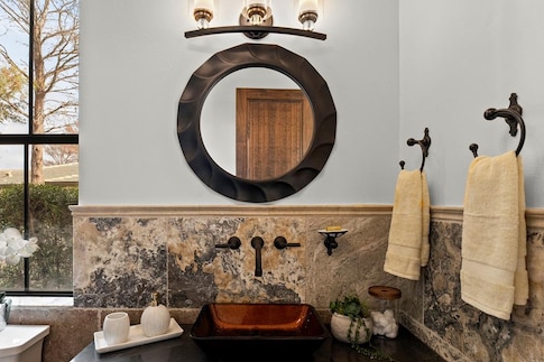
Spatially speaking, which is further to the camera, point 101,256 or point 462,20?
point 101,256

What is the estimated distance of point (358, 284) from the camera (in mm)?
1450

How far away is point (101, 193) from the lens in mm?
1391

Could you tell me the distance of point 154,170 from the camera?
4.64ft

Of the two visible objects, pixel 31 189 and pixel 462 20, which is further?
pixel 31 189

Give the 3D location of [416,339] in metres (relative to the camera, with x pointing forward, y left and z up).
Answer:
(1.31, -0.55, -0.60)

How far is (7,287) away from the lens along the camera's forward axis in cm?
148

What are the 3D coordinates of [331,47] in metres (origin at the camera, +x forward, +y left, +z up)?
(1.49, -0.25, 0.58)

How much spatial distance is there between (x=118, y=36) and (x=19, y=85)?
22.4 inches

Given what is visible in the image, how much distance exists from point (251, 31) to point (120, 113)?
0.65 meters

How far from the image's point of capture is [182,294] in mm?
1386

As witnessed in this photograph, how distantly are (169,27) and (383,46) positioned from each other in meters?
0.92

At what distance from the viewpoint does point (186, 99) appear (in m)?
1.42

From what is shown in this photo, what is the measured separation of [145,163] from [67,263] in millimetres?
620

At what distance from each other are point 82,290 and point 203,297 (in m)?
0.51

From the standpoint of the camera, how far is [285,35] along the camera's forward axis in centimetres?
148

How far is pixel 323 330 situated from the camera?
1.20m

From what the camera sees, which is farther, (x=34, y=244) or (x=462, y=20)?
(x=34, y=244)

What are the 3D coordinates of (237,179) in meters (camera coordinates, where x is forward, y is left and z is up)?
(1.42, 0.15, 0.00)

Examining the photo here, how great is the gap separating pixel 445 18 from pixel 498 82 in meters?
0.37

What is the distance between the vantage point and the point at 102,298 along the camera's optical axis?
137cm
